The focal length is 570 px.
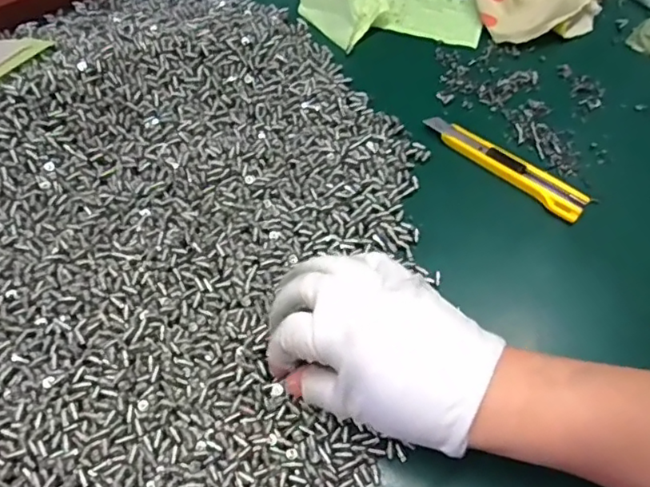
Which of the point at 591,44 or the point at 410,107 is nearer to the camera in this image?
the point at 410,107

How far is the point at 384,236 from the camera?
38.8cm

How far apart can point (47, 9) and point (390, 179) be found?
35.4 cm

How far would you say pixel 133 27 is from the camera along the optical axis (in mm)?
463

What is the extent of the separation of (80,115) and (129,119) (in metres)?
0.04

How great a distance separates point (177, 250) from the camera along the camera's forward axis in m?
0.37

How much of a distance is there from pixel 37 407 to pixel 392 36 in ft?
1.30

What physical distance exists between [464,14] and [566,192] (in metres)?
0.20

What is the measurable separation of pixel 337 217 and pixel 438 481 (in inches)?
7.12

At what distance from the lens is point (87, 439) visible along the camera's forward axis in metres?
0.30

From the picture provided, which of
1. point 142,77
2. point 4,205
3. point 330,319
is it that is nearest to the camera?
point 330,319

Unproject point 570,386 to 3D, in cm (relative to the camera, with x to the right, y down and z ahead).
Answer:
(11.4, 6.7, 26.3)

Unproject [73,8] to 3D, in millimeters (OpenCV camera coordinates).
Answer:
(-227, -210, 515)

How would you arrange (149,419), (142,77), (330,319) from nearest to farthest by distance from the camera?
(330,319) → (149,419) → (142,77)

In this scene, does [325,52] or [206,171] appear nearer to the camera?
[206,171]

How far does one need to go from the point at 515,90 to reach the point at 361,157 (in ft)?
0.48

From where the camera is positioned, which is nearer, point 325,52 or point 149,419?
point 149,419

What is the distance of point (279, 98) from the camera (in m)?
0.45

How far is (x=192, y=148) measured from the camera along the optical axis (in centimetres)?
41.1

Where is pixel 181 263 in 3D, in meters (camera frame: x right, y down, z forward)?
(-0.093, 0.014, 0.368)

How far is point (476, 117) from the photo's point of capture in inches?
17.59

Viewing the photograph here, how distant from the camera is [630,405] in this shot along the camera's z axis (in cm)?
26.3

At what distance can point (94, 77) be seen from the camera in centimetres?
42.4
